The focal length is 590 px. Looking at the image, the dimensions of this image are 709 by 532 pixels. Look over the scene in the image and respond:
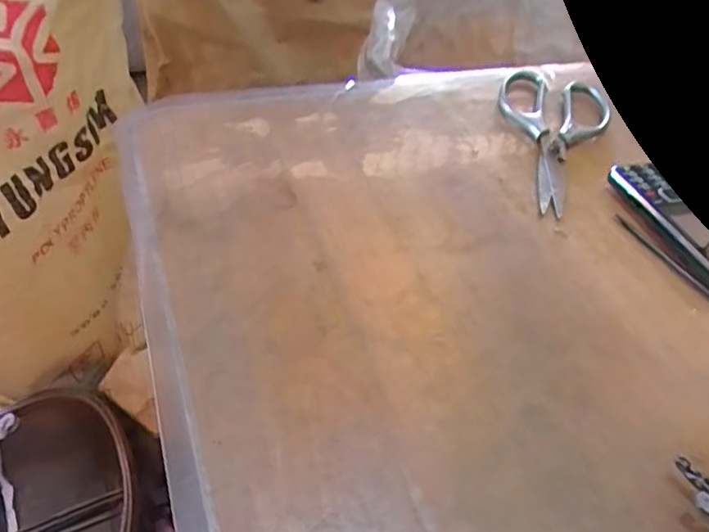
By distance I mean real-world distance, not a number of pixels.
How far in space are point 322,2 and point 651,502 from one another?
78.4cm

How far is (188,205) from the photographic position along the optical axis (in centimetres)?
38.3

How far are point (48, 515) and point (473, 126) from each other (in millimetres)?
772

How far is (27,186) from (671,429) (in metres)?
0.671

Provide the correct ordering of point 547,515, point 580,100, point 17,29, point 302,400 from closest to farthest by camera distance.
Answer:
point 547,515
point 302,400
point 580,100
point 17,29

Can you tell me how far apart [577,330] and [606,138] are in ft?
0.734

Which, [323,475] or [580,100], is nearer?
[323,475]

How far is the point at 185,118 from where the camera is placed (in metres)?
0.457

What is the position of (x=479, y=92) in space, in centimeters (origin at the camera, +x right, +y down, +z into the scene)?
(11.8, -16.4, 55.9)

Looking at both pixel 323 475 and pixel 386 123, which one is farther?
pixel 386 123

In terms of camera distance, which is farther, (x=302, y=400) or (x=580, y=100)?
(x=580, y=100)

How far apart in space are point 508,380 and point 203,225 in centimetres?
20.7

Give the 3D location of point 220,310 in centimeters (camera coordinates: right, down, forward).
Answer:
(-7.6, 2.5, 33.5)

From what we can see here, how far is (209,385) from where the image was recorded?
0.992 ft

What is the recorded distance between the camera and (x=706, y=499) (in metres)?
0.265

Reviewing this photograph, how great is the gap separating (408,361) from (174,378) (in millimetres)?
123

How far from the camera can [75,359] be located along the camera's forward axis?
845mm

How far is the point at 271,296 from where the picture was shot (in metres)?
0.345

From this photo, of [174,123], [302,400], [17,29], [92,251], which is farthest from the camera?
[92,251]

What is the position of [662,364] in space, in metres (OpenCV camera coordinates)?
(0.176, 0.056, 0.338)

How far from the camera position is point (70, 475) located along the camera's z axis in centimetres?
84.0

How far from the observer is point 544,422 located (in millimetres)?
304

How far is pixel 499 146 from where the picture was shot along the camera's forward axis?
492 millimetres
